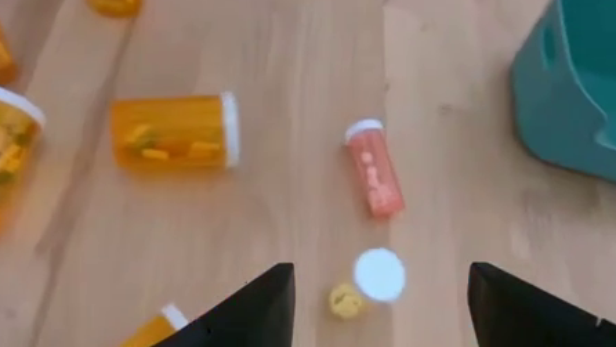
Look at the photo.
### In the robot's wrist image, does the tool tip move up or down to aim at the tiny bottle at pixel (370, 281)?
down

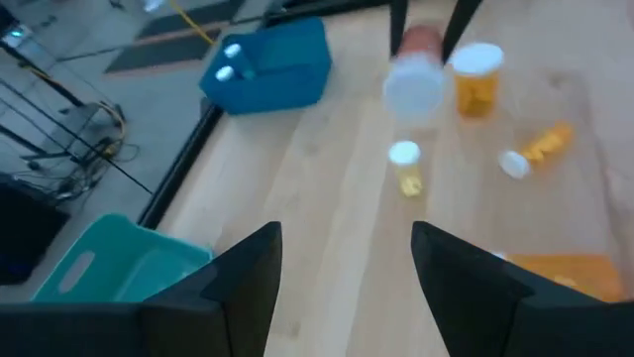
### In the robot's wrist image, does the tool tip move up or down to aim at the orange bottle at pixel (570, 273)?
down

